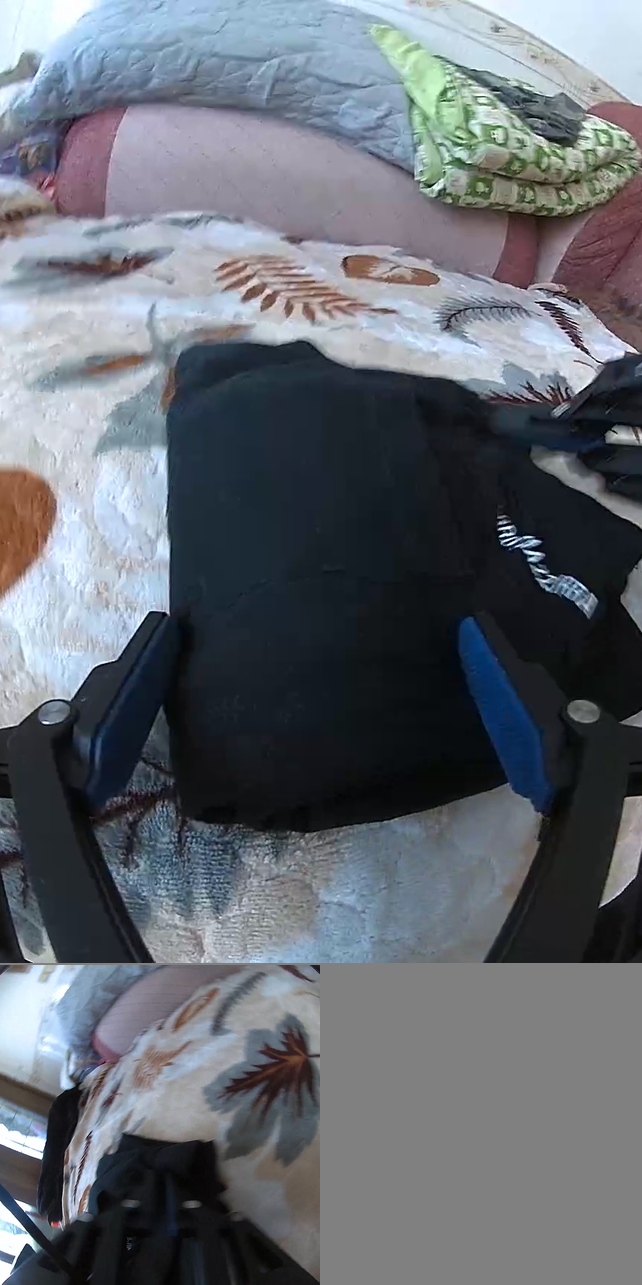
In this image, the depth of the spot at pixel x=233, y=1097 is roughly 13 cm.
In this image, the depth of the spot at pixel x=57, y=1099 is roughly 69 cm.
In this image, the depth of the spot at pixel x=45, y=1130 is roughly 104 cm.
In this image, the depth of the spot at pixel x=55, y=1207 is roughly 48 cm.
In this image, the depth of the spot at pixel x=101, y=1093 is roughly 52 cm.
